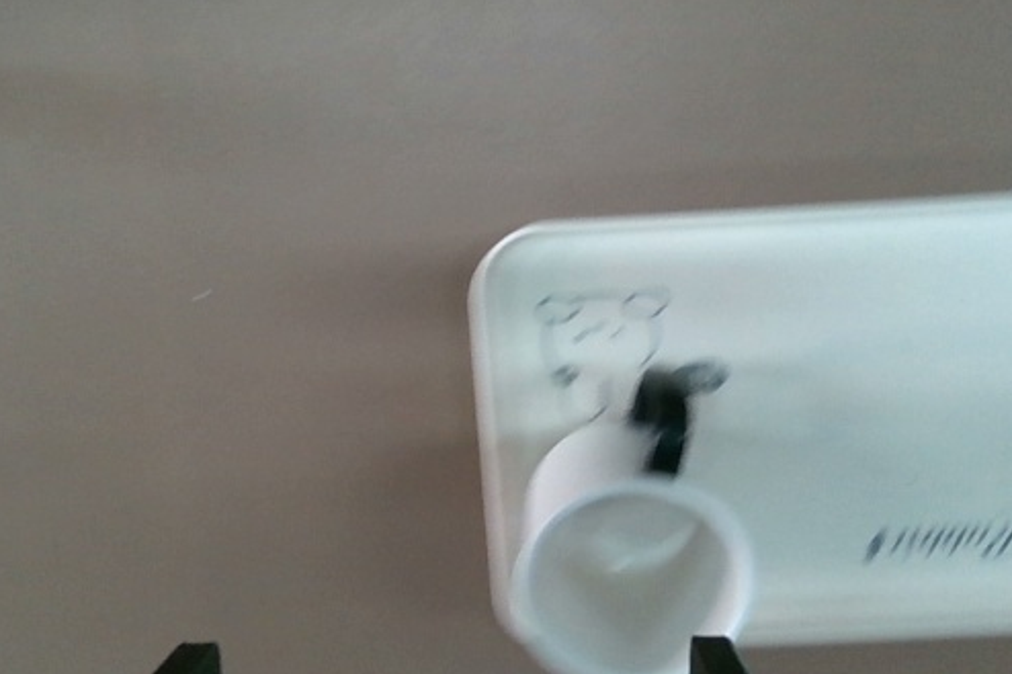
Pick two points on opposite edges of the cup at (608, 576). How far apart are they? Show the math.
Actual size: about 9.6 cm
Edge pixels: (532, 650), (698, 489)
Apparent size = sqrt((698 - 532)^2 + (650 - 489)^2) = 231 px
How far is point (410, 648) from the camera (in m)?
0.426
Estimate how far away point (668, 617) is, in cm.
36.2
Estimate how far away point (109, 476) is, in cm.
40.5
